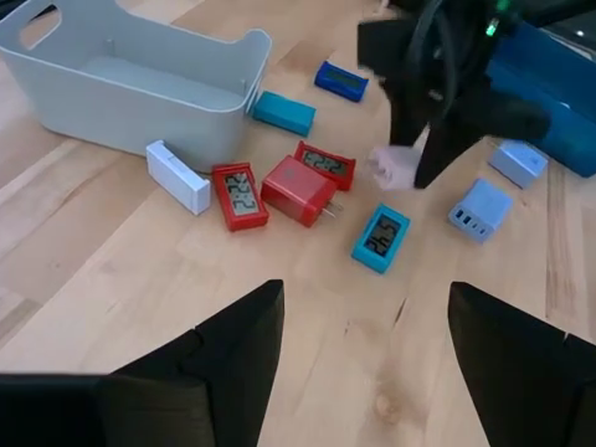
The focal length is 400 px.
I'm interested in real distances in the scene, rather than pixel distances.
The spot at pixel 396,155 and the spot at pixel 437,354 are 17.5 centimetres apart.
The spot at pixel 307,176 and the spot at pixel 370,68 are 11.4 centimetres apart.
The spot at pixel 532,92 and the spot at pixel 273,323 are 54.0 centimetres apart.
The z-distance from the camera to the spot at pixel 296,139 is 43.9 centimetres.
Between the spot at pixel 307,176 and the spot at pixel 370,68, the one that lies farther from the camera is the spot at pixel 307,176.
